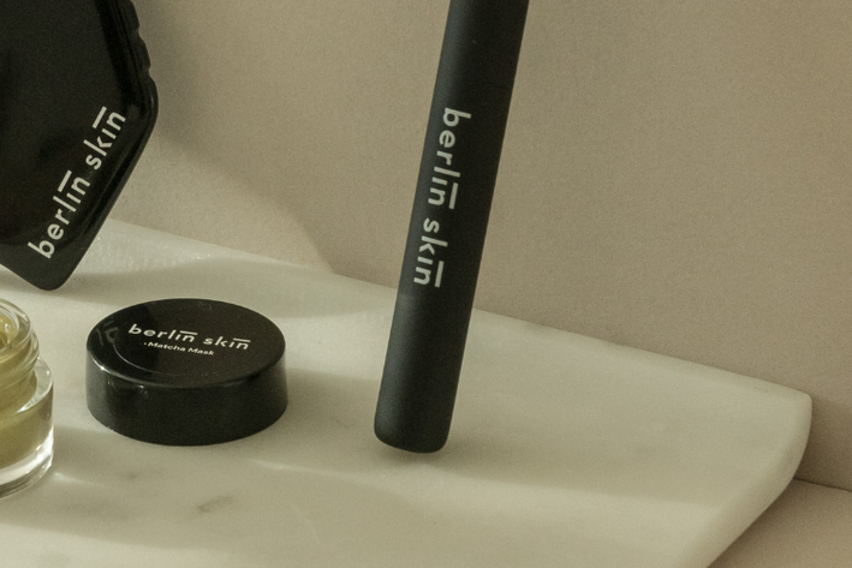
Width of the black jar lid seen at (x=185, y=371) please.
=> 36 mm.
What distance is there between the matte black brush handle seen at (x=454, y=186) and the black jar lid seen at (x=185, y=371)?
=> 64 mm.
